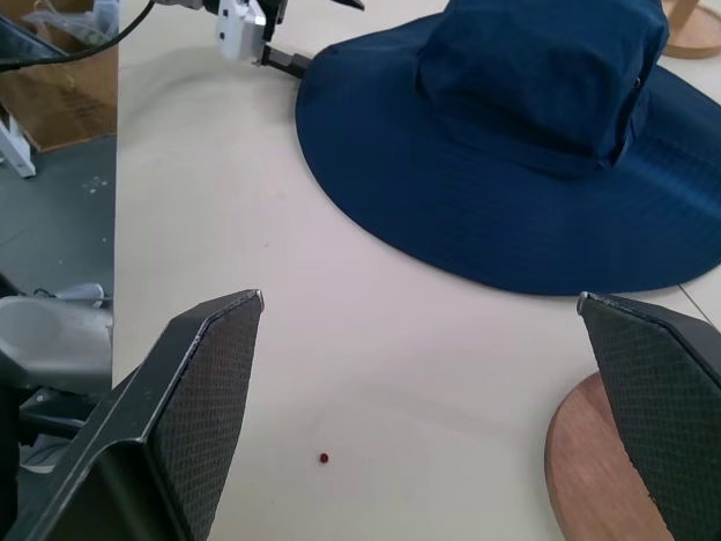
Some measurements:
Question: Point (318, 172) and point (335, 460): which one is nearer to the camera?
Answer: Point (335, 460).

Question: Point (104, 335) and point (601, 527): which one is nearer to the camera?
Answer: Point (601, 527).

Question: Point (634, 365) and point (668, 227): which one is nearer to the camera?
Answer: Point (634, 365).

